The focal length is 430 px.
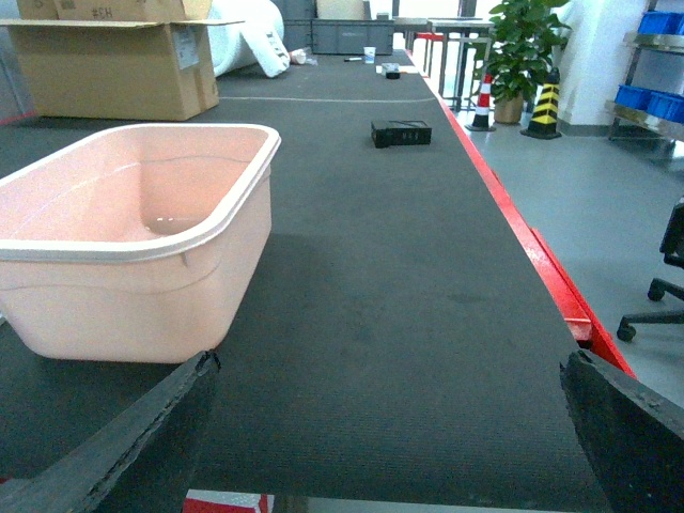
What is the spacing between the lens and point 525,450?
13.10 inches

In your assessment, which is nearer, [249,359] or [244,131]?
[249,359]

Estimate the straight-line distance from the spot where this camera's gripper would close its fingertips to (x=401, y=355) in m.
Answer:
0.322

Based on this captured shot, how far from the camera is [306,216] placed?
2.237 feet

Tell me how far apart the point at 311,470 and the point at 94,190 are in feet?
1.370

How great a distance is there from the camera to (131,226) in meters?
0.587

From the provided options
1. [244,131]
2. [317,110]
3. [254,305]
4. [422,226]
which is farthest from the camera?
[317,110]

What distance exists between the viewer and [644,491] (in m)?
0.076

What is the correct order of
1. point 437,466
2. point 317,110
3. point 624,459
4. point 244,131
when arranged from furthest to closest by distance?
1. point 317,110
2. point 244,131
3. point 437,466
4. point 624,459

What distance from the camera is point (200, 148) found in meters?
0.569

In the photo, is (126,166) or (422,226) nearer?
(126,166)

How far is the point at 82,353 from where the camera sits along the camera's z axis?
1.240 ft

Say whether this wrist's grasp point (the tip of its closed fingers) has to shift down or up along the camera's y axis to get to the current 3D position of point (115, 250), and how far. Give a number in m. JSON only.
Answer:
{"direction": "up", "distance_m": 0.033}

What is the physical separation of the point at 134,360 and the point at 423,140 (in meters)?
0.836

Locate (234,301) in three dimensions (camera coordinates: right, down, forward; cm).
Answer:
(-11.4, 3.6, 42.2)

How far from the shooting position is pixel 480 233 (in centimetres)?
63.7

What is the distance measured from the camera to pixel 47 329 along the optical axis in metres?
0.359

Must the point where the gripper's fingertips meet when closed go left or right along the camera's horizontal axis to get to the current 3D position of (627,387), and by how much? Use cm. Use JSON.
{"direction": "right", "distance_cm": 4.4}

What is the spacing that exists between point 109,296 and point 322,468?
0.697 ft

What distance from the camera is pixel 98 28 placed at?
1.056 m

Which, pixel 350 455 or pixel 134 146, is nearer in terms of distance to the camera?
pixel 350 455

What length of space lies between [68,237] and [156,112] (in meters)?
0.877

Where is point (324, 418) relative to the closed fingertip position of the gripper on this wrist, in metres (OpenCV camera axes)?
(-0.030, 0.105, 0.254)

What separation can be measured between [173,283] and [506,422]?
0.288 meters

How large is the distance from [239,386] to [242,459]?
66mm

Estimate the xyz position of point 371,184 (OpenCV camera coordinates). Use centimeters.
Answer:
(4.0, -15.2, 80.8)

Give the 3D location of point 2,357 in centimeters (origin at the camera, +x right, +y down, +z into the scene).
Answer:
(-33.2, 8.8, 40.6)
